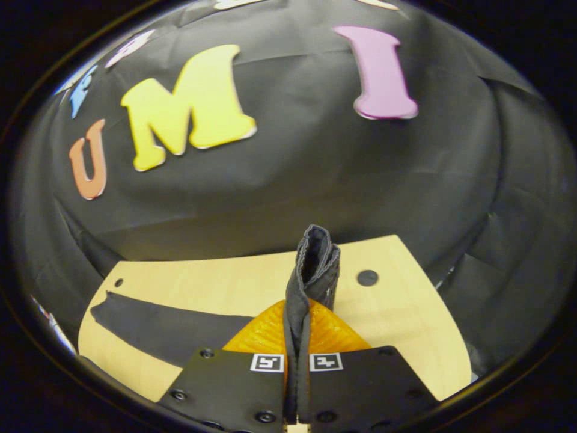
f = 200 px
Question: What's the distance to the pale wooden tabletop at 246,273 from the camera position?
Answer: 45.8 centimeters

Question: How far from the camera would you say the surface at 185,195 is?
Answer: 41.5 centimeters

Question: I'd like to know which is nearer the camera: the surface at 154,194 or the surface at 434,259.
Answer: the surface at 154,194

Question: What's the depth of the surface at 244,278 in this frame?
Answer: 44.5 centimeters

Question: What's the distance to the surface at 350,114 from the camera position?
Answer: 31.0 centimeters

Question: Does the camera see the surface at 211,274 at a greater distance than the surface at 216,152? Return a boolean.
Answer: true

